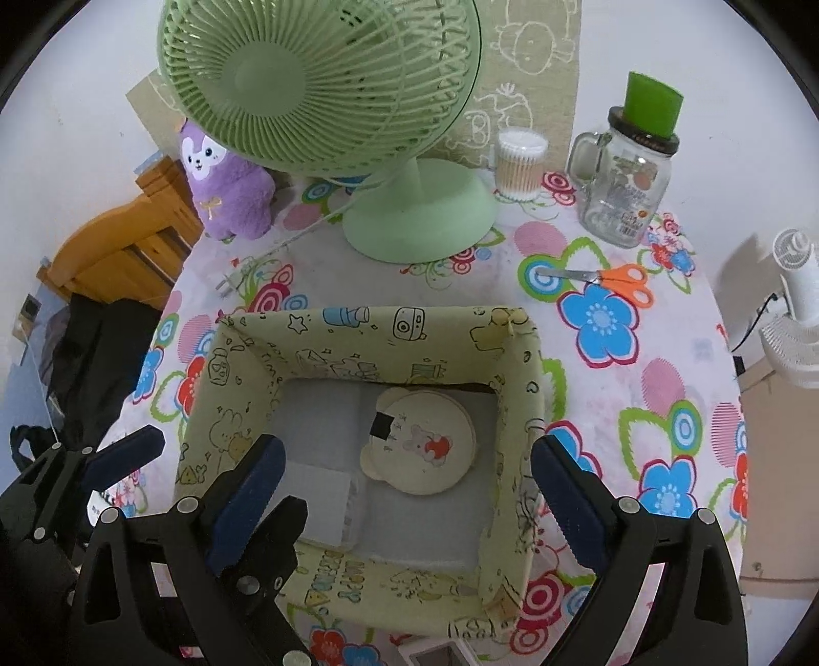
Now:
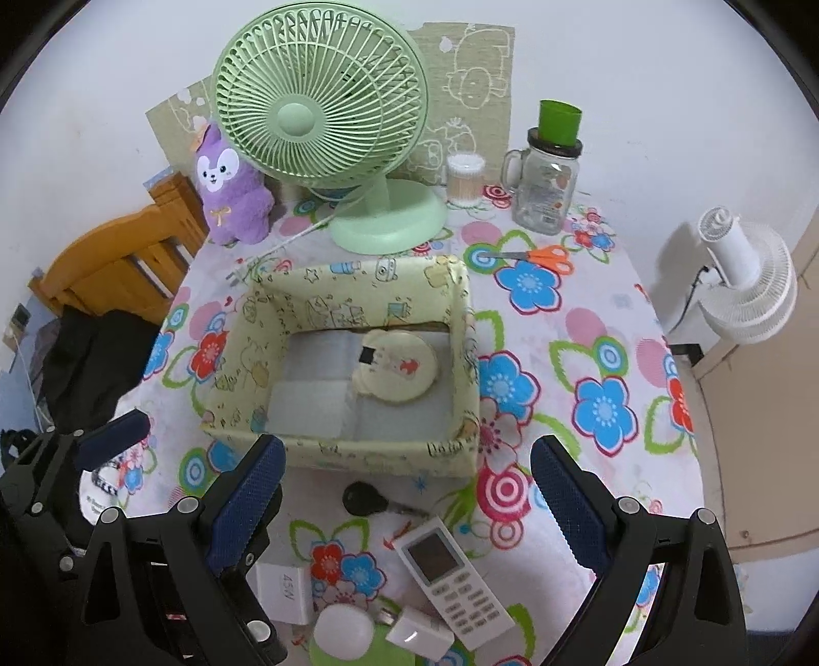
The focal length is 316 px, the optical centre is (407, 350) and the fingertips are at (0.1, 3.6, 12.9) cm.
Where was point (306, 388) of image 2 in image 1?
[300, 469]
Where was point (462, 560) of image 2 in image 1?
out of view
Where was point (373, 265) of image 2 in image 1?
[390, 317]
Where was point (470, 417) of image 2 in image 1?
[510, 593]
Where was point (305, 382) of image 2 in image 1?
[297, 465]
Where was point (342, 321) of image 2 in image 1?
[349, 375]
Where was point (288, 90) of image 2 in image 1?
[254, 36]
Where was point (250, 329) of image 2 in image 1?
[220, 394]
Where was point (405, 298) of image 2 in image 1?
[437, 360]
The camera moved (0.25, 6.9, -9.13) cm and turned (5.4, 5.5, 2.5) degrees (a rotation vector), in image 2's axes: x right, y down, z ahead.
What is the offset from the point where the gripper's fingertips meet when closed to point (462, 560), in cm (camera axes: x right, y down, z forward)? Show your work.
Same point in image 1: out of view, so can't triangulate
Depth by eye ≈ 20.2 cm
Right of the camera ≈ 4.2 cm
Down from the camera ≈ 16.2 cm
From the fingertips = (right, down, depth) − fingertips = (4.2, 16.2, 20.2) − (0.1, 3.6, 12.9) = (4.1, 12.6, 7.3) cm
Would closing now pinch that exact spot? no
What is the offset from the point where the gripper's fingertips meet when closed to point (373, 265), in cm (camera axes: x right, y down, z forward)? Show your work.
Same point in image 1: (390, 317)
Lens distortion: small
Corrected for the turn = (390, 317) rotated by (-5.4, -5.5, -2.5) degrees = (359, 348)
Disparity in y = 348 − 265 = 83 px
Pixels from centre = 348 − 350 = -2 px
Depth = (focal length × move down − pixels from centre × move ahead) ÷ disparity = (316 × 6.9 − (-2) × (-9.13)) ÷ 83 = (2180.4 − 18.26) ÷ 83 = 2162.14 ÷ 83 = 26.0 cm
Right of the camera ≈ -2.8 cm
Down from the camera ≈ -7.2 cm
From the fingertips = (right, down, depth) − fingertips = (-2.8, -7.2, 26.0) − (0.1, 3.6, 12.9) = (-2.9, -10.8, 13.1) cm
Would closing now pinch that exact spot? no
